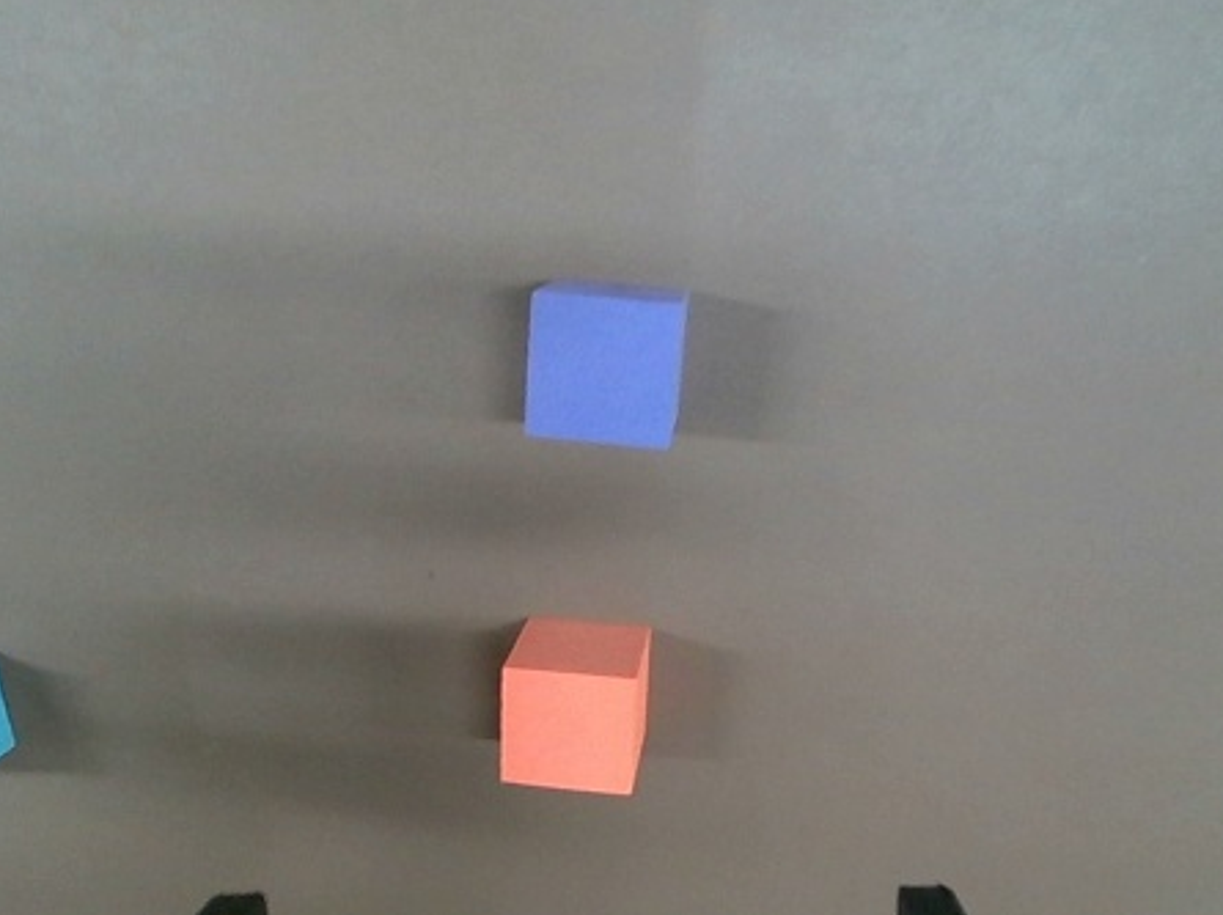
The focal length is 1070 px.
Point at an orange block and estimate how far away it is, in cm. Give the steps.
Position in the image: (575, 707)
Edges: (568, 790), (581, 622)
Size in pixels = sqrt((581 - 568)^2 + (790 - 622)^2) = 169 px
Actual size: about 7.9 cm
Distance from the camera = focal length * actual size / size in pixels = 1070 * 7.9 / 169 = 50.0 cm
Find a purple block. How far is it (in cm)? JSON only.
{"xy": [608, 366], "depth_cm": 42.7}
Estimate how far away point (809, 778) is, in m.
0.55
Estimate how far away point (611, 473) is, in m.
0.51
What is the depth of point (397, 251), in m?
0.48
